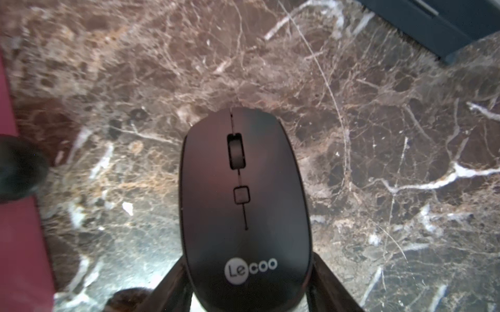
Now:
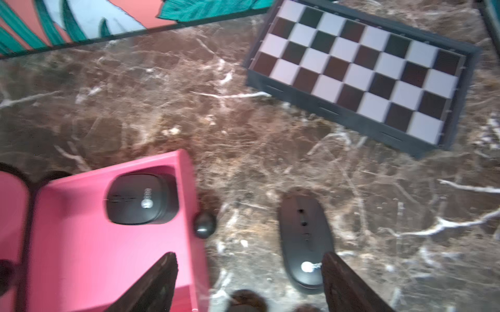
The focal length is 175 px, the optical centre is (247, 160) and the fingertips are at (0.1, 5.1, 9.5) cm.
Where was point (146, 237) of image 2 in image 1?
out of view
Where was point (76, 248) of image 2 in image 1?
out of view
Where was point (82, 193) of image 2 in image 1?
out of view
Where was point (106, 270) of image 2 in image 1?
out of view
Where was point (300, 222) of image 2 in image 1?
[232, 161]
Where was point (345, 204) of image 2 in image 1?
[321, 138]
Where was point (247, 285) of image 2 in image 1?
[136, 282]
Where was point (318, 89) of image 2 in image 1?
out of view
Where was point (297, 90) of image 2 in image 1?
out of view
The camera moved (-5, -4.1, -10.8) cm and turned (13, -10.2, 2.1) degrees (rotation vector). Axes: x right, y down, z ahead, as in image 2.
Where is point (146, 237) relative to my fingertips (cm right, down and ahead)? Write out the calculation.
Same point in image 1: out of view, so can't triangulate
Depth by eye ~ 22.6 cm
Right of the camera ~ -13.1 cm
Down from the camera ~ 9.3 cm
From the fingertips = (right, down, depth) - fingertips = (-13.1, 9.3, 22.6) - (0.1, 5.1, 9.5) = (-13.2, 4.2, 13.1) cm
Would closing now pinch that exact spot? no
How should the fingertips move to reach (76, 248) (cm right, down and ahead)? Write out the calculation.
Same point in image 1: out of view, so can't triangulate
Depth by eye ~ 22.7 cm
Right of the camera ~ -22.3 cm
Down from the camera ~ 10.7 cm
From the fingertips = (right, down, depth) - fingertips = (-22.3, 10.7, 22.7) - (0.1, 5.1, 9.5) = (-22.4, 5.6, 13.2) cm
Would closing now pinch that exact spot? no
